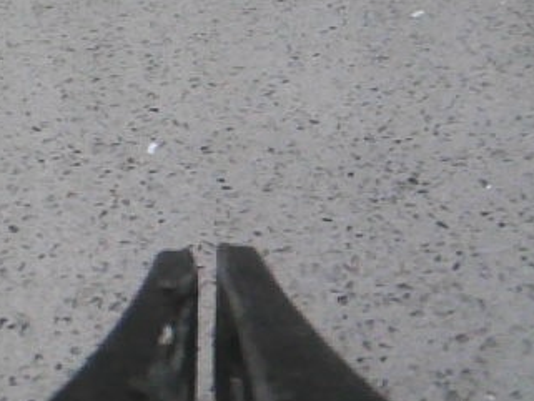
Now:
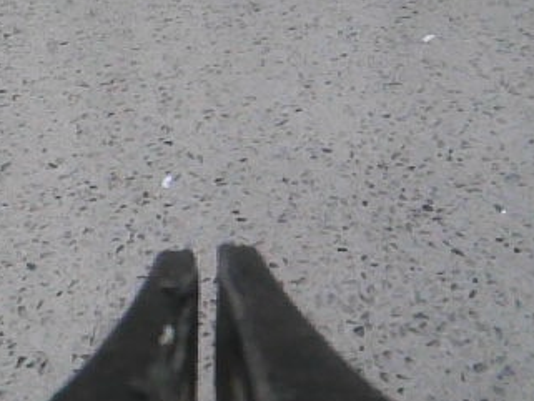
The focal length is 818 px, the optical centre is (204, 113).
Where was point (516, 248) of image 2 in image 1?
[500, 222]
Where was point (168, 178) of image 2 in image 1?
[154, 145]
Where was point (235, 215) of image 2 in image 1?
[220, 183]
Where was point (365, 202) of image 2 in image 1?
[351, 173]
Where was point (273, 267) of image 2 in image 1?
[259, 235]
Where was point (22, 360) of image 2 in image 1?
[3, 321]
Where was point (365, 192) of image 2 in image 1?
[351, 163]
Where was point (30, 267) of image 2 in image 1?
[13, 229]
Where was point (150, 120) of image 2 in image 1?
[136, 87]
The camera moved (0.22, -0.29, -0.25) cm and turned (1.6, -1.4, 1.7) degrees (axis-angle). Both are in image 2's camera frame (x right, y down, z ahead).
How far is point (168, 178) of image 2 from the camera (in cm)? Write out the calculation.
Same point in image 1: (154, 145)
Lens distortion: small
Corrected for the turn = (154, 145) rotated by (-1.6, 1.4, -1.7) degrees = (175, 169)
Disparity in y = 169 - 178 = -9 px, too small to triangulate
Estimated depth: about 22.8 cm
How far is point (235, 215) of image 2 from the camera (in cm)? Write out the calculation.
Same point in image 1: (220, 183)
Lens distortion: small
Corrected for the turn = (220, 183) rotated by (-1.6, 1.4, -1.7) degrees = (242, 205)
Disparity in y = 205 - 215 = -10 px
Pixels from centre = 205 - 113 = 92 px
Depth = (focal length * move down - pixels from centre * move ahead) / disparity = (818 * (-0.29) - 92 * (-0.25)) / (-10) = (-237.22 - (-23)) / (-10) = -214.22 / (-10) = 21.4 cm
